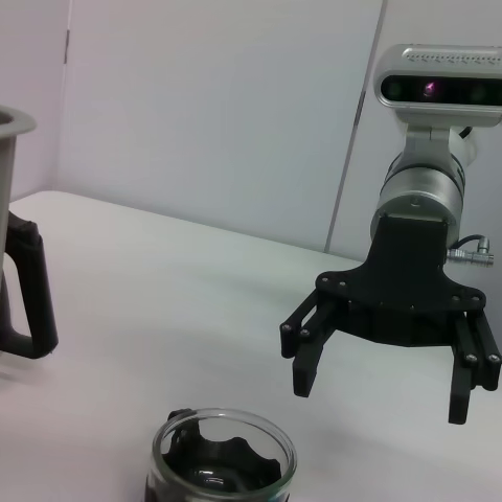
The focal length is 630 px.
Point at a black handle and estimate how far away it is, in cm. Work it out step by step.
Pixel: (24, 248)
Edge pixels: (24, 356), (37, 230)
Apparent size = sqrt((37 - 24)**2 + (356 - 230)**2) = 127 px
Actual size ~ 8.7 cm
Distance = focal length * actual size / apparent size = 630 * 8.7 / 127 = 43.2 cm
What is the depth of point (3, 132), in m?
0.26
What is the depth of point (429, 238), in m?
0.37
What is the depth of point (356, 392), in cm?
51.4
